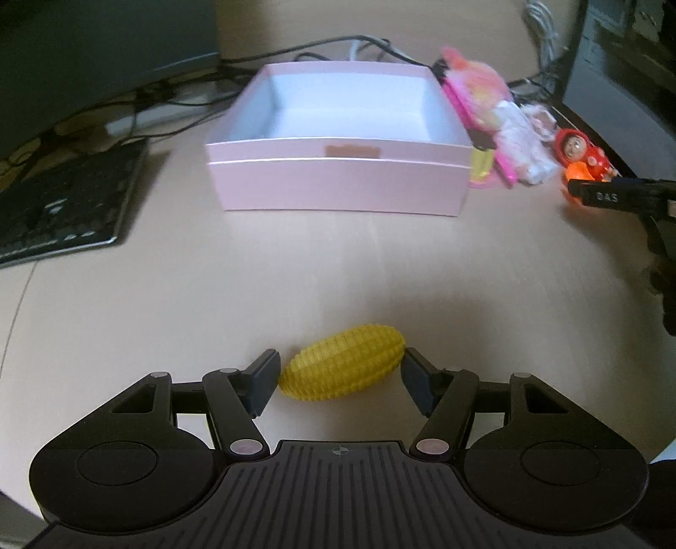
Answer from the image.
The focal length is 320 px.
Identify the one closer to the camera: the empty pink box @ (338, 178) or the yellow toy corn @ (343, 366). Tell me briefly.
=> Should be the yellow toy corn.
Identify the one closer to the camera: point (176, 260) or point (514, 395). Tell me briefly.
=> Should be point (514, 395).
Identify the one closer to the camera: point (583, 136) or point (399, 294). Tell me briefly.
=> Should be point (399, 294).
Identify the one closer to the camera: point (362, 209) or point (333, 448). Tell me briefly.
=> Should be point (333, 448).
